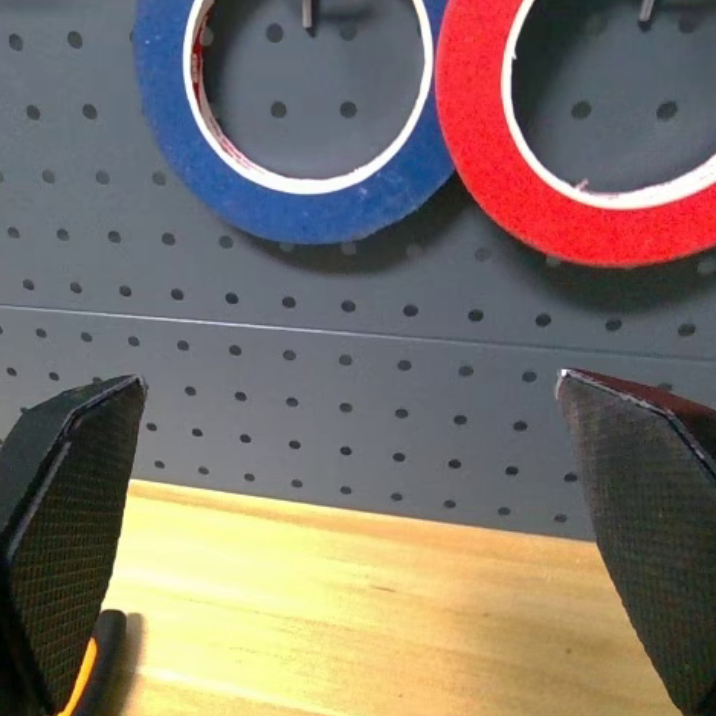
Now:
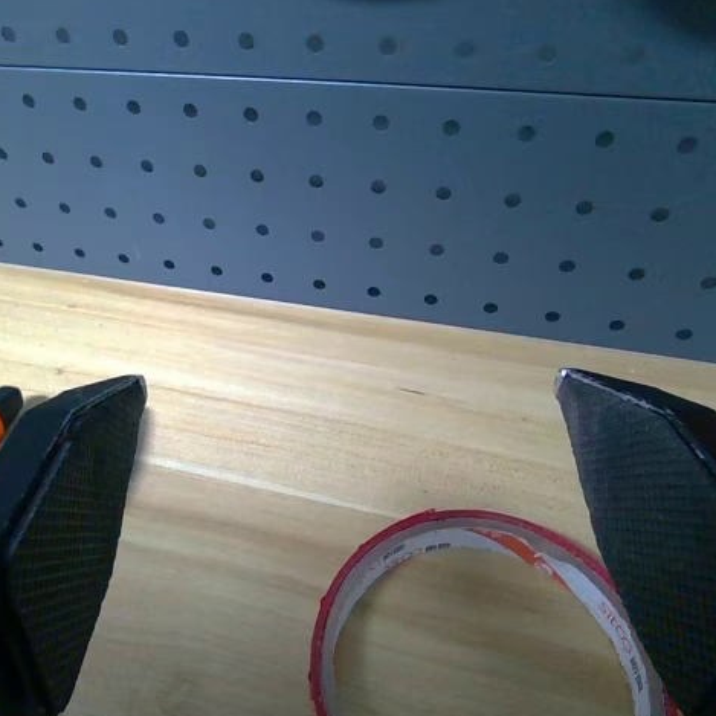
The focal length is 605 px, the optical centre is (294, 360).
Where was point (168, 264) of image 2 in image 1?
[159, 464]
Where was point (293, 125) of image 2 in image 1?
[272, 360]
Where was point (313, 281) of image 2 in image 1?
[291, 481]
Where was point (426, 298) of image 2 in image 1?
[393, 496]
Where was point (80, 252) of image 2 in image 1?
hidden
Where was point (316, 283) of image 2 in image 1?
[294, 482]
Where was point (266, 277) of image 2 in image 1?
[248, 476]
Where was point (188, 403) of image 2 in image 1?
[180, 608]
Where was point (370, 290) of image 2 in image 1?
[342, 489]
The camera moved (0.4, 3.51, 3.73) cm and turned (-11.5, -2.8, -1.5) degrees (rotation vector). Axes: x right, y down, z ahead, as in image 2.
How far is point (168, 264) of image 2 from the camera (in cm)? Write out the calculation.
Match in image 1: (159, 464)
Lens distortion: small
Without the rotation = (159, 464) rotated by (11.5, 2.8, 1.5) degrees = (190, 338)
Shift in y = 338 − 264 = 74 px
Pixels from centre = 338 − 360 = -22 px
Depth = (focal length × move down − pixels from centre × move ahead) ÷ shift = (605 × 3.51 − (-22) × 3.73) ÷ 74 = (2123.55 − (-82.06)) ÷ 74 = 2205.61 ÷ 74 = 29.8 cm
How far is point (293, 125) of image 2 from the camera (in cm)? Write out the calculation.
Match in image 1: (272, 360)
Lens distortion: small
Without the rotation = (272, 360) rotated by (11.5, 2.8, 1.5) degrees = (303, 237)
Shift in y = 237 − 125 = 112 px
Pixels from centre = 237 − 360 = -123 px
Depth = (focal length × move down − pixels from centre × move ahead) ÷ shift = (605 × 3.51 − (-123) × 3.73) ÷ 112 = (2123.55 − (-458.79)) ÷ 112 = 2582.34 ÷ 112 = 23.1 cm
